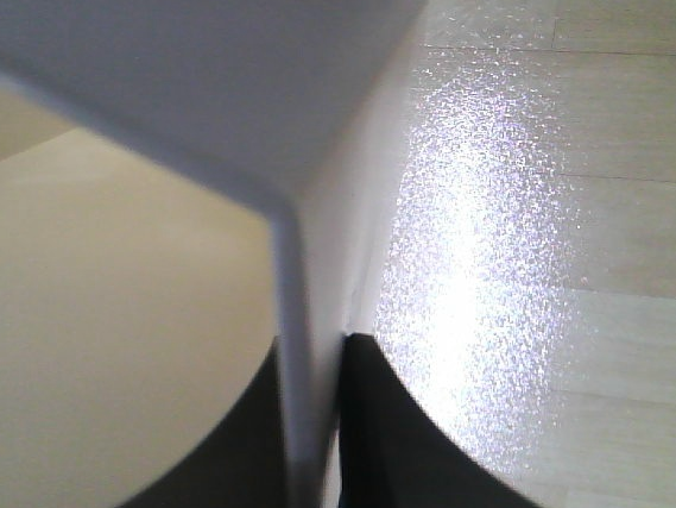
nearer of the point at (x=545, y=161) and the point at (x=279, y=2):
The point at (x=279, y=2)
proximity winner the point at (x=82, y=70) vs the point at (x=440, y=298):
The point at (x=82, y=70)
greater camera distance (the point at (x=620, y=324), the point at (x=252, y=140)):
The point at (x=620, y=324)
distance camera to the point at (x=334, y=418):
11.7 centimeters
